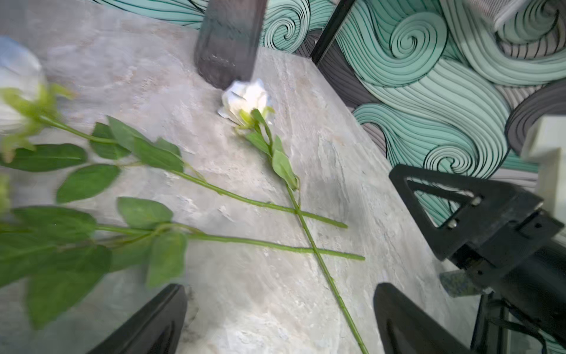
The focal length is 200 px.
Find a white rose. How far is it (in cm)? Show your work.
Location: (246, 96)
Endpoints: (228, 118), (262, 83)
Size in the image = sqrt((262 - 228)^2 + (118 - 83)^2) = 49 px
Physical size ≈ 7.3 cm
Depth = focal length * physical size / size in the image = 200 * 7.3 / 49 = 29.8 cm
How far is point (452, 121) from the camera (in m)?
0.461
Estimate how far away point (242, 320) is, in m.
0.191
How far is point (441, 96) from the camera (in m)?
0.467
